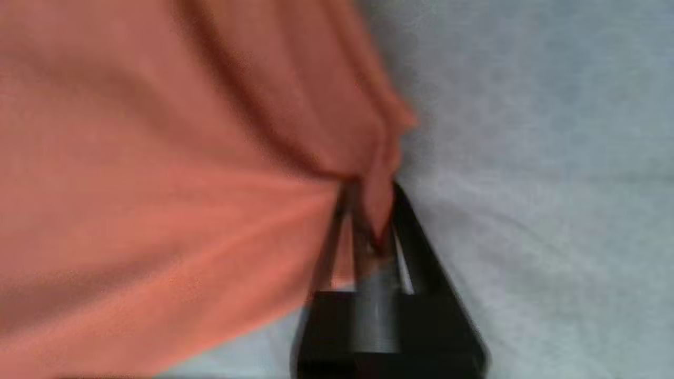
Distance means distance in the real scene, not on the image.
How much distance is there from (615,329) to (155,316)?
188 millimetres

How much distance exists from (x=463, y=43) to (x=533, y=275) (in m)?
0.09

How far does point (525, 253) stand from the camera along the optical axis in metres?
0.13

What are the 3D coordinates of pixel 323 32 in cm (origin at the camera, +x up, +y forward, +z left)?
(4.0, 8.4, 0.4)

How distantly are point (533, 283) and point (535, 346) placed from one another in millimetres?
37

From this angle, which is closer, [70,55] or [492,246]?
[70,55]

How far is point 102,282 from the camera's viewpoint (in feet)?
0.40

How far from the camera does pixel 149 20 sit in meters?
0.09

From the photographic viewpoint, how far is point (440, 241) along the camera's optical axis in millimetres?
127

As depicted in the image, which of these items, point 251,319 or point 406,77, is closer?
point 406,77

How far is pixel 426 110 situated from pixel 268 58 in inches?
1.91

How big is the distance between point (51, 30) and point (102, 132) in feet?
0.09

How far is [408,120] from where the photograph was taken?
0.10 meters

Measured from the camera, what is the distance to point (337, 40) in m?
0.09

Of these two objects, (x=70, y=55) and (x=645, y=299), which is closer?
(x=70, y=55)

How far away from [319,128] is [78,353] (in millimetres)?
139

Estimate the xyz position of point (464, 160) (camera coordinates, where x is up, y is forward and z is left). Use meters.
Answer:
(0.010, 0.111, -0.041)

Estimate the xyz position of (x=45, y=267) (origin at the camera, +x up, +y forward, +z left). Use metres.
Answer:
(-0.027, 0.118, 0.103)

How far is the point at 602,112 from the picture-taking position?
0.329 ft

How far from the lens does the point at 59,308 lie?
0.415 ft

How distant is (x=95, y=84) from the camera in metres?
0.09
